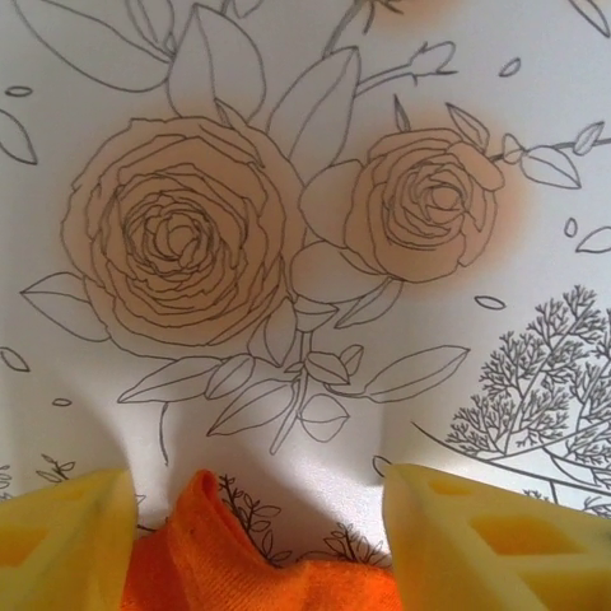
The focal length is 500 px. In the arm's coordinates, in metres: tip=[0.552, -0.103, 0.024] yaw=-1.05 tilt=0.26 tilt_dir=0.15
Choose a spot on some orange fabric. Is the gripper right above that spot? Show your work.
Orange fabric: at (197, 565)
Spot straight below the gripper: (257, 483)
Offset right in the picture ≈ -0.011 m
Offset up in the picture ≈ -0.015 m
Picture right, in the arm's axes = (cos(yaw), sin(yaw)) = (cos(-1.05), sin(-1.05)) = (0.498, -0.867)
Picture up, in the arm's axes = (-sin(yaw), cos(yaw)) = (0.867, 0.498)
Move = offset right · picture right + offset up · picture up = -0.011 · (0.498, -0.867) + (-0.015) · (0.867, 0.498) = (-0.018, 0.002) m
New position = tip + move = (0.552, -0.103) + (-0.018, 0.002) = (0.534, -0.101) m
Distance to move = √((-0.018)² + 0.002²) = 0.018 m
Lined up (within 0.02 m)? 0.018 < 0.02, so yes
